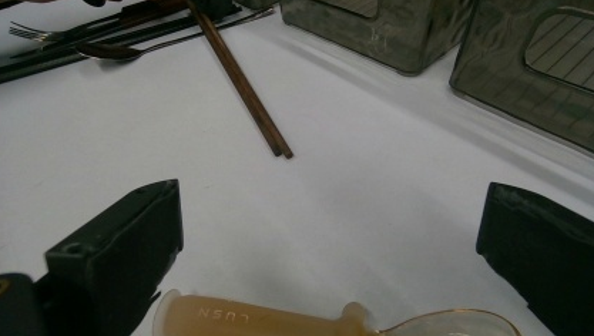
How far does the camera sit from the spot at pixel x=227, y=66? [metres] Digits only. 0.252
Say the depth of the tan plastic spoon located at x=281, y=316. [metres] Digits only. 0.120
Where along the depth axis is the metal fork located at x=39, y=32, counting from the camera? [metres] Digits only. 0.341
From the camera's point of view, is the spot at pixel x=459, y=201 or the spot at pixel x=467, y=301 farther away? spot at pixel x=459, y=201
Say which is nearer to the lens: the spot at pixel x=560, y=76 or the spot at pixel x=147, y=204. spot at pixel x=147, y=204
